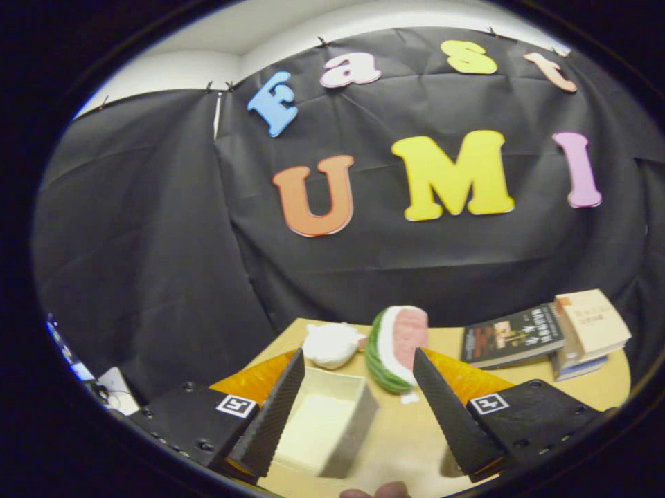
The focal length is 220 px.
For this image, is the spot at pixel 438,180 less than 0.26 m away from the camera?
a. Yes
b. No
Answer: b.
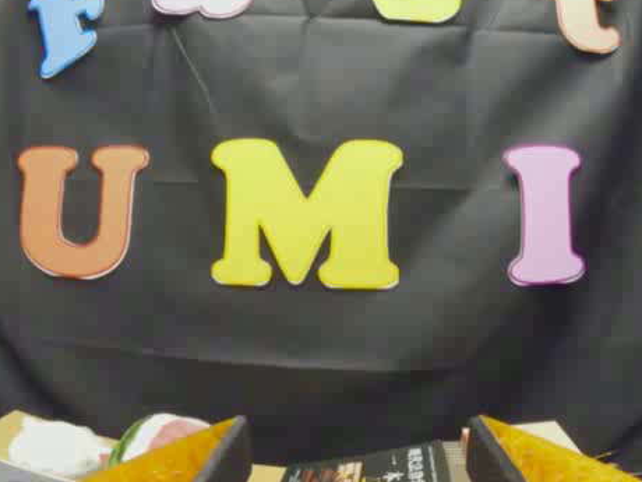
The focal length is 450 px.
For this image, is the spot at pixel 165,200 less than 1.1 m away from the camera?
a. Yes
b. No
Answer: a.
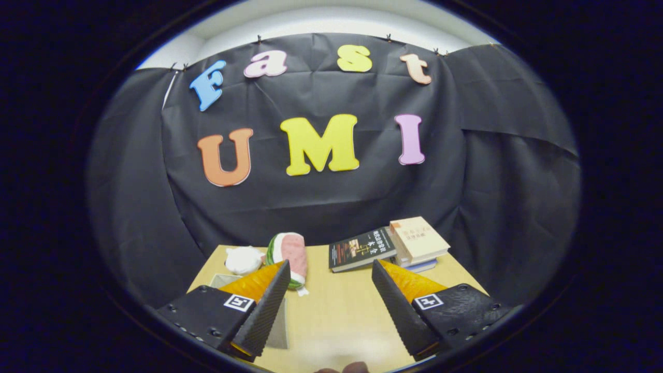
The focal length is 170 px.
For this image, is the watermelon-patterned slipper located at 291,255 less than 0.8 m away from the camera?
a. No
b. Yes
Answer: b.
